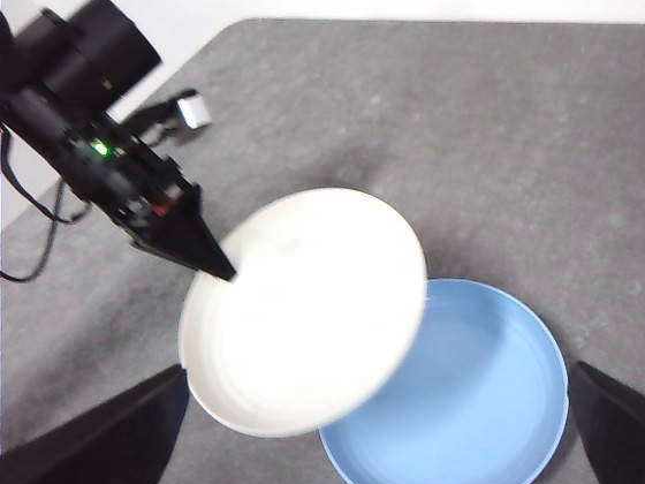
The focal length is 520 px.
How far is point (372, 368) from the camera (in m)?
0.359
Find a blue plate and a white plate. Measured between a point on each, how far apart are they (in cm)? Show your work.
Blue plate: pixel (462, 429), depth ≈ 40.7 cm
White plate: pixel (290, 343), depth ≈ 39.6 cm
Offset in the image plane ≈ 14.9 cm
Depth offset = 40.7 - 39.6 = 1.1 cm
Distance = √(offset in the image plane² + depth offset²) = √(14.9² + 1.1²) = 14.9 cm
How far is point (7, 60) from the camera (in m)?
0.326
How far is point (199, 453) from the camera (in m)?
0.451
